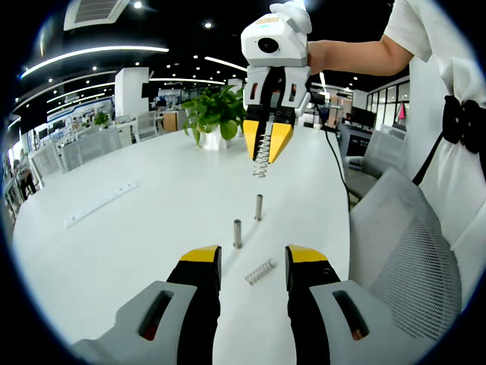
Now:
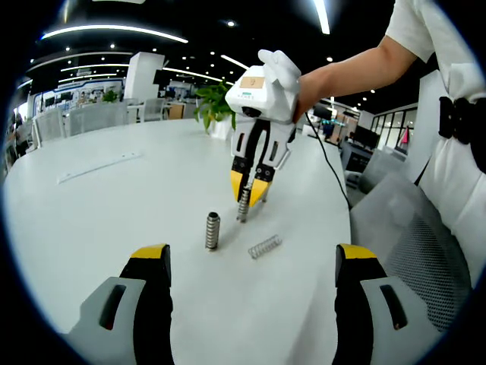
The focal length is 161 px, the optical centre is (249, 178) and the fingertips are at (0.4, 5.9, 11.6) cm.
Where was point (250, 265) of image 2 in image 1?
[248, 291]
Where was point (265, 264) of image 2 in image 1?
[263, 290]
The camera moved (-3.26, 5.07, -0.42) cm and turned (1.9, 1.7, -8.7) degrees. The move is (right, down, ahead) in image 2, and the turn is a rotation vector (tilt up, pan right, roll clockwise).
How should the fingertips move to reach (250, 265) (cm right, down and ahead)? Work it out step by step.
Same point in image 1: (248, 291)
Lens distortion: too large to triangulate
Depth by eye ≈ 18.4 cm
Right of the camera ≈ 0.0 cm
Down from the camera ≈ 11.0 cm
From the fingertips = (right, down, depth) - fingertips = (0.0, 11.0, 18.4) - (0.4, 5.9, 11.6) = (-0.4, 5.1, 6.8) cm
Would the fingertips close on that exact spot? no
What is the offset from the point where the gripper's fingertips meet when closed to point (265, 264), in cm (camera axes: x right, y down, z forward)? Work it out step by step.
Same point in image 1: (263, 290)
Lens distortion: too large to triangulate
Depth by eye ≈ 18.8 cm
Right of the camera ≈ 2.1 cm
Down from the camera ≈ 11.3 cm
From the fingertips = (right, down, depth) - fingertips = (2.1, 11.3, 18.8) - (0.4, 5.9, 11.6) = (1.7, 5.4, 7.2) cm
Would the fingertips close on that exact spot? no
